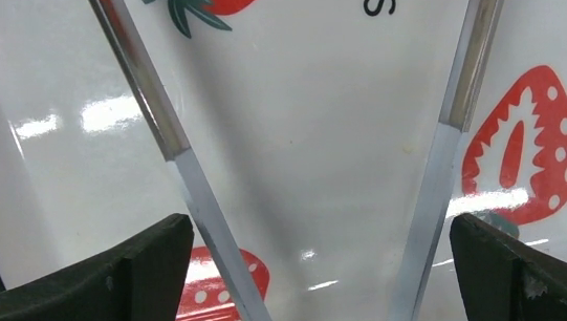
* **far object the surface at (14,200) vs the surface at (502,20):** surface at (14,200)
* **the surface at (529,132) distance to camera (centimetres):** 16.1
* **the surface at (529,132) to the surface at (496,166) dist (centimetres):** 1.7
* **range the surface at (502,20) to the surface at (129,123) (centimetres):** 13.9
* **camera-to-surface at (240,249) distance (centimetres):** 18.0
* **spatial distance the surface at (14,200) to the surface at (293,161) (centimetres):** 10.6
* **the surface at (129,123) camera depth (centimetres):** 17.1
